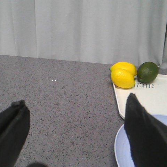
Which would the camera see as farther away: the surface at (101, 23) or the blue plate at (126, 146)?
The surface at (101, 23)

Please report the distance between the lens and the surface at (58, 128).
397 millimeters

Is the surface at (137, 36) more than 1000 millimeters from where the picture was taken?
No

Find the distance between the surface at (119, 33) and the camera.
671 millimeters

What is the Euclidean distance between the surface at (58, 128) and the blue plate at (126, 146)?
152 millimeters

how far away is the surface at (119, 33) from the surface at (39, 53)
343 millimeters

how far apart the surface at (137, 36) and the surface at (101, 23)
156 millimeters

I want to know how far the surface at (3, 29) is from the camera.
678 millimeters

